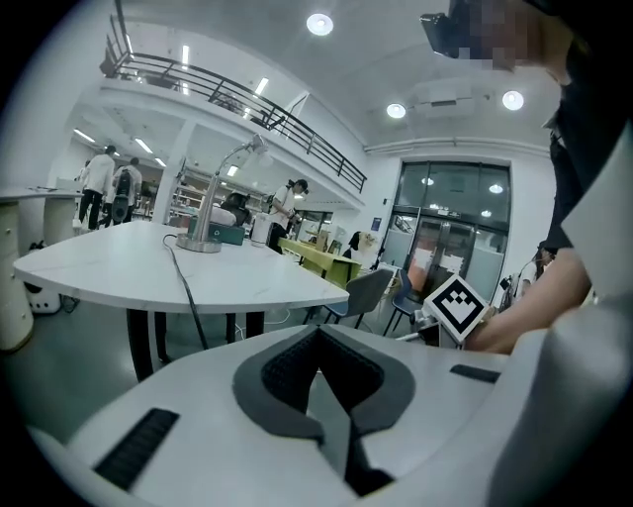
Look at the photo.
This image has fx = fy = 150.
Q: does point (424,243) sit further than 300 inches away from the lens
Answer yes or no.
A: no
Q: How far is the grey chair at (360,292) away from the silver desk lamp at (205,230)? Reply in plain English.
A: A string stretched from the grey chair at (360,292) to the silver desk lamp at (205,230) would measure 36.2 inches.
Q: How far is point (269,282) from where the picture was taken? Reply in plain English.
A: The distance from the camera to point (269,282) is 13.0 inches.
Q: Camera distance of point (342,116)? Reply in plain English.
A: From the lens, point (342,116) is about 150.2 inches away.
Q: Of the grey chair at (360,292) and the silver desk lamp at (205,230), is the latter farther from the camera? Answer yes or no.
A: no
